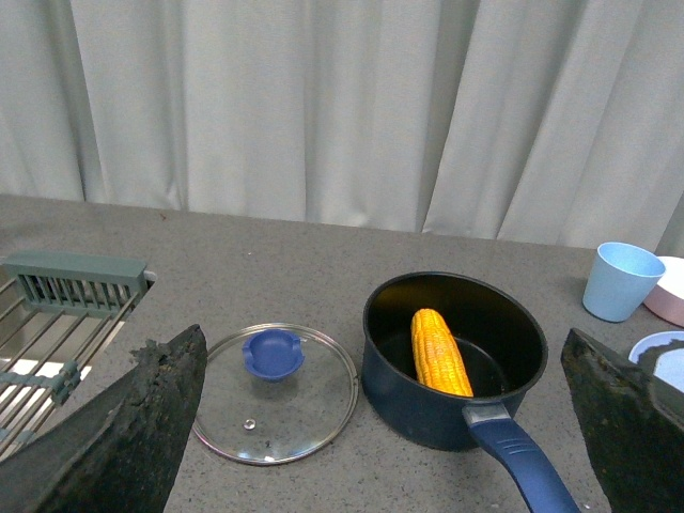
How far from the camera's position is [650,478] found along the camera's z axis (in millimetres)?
73

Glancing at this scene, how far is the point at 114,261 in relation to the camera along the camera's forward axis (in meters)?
0.597

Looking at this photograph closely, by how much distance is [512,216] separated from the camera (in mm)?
688

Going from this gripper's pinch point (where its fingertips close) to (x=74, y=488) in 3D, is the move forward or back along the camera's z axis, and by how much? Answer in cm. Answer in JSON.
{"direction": "back", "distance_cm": 4.4}

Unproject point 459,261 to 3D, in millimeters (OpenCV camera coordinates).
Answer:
(180, -3, 655)

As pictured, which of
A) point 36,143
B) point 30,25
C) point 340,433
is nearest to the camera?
point 340,433

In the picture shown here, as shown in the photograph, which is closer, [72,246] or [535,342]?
[535,342]

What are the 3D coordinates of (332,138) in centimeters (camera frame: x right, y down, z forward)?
(-1.4, -19.1, 65.2)

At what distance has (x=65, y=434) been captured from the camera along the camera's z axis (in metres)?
0.065

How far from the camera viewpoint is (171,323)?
0.505 meters

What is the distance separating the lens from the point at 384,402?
38.9 centimetres

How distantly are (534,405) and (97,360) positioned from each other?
461 millimetres

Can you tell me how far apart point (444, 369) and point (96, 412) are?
13.67 inches

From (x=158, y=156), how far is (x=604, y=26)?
650mm

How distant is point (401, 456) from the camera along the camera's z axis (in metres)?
0.377

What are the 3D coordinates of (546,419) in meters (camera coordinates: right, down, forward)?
(0.204, 0.155, 0.422)

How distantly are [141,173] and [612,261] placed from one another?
71.7cm

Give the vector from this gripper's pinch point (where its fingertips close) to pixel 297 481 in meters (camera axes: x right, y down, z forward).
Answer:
(-0.047, 0.162, 0.250)

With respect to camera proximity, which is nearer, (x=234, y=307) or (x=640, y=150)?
(x=234, y=307)

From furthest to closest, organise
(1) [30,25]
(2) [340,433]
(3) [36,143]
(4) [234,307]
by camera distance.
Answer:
(3) [36,143] → (1) [30,25] → (4) [234,307] → (2) [340,433]

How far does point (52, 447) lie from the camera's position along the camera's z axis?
0.062 meters

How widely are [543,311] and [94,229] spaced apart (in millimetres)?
682

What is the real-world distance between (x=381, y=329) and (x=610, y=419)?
38.5 centimetres

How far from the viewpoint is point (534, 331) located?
0.400 meters

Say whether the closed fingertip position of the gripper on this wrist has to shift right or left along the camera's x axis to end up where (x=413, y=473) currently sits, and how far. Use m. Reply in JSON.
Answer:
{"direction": "right", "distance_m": 0.051}

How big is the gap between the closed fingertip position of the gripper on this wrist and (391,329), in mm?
388
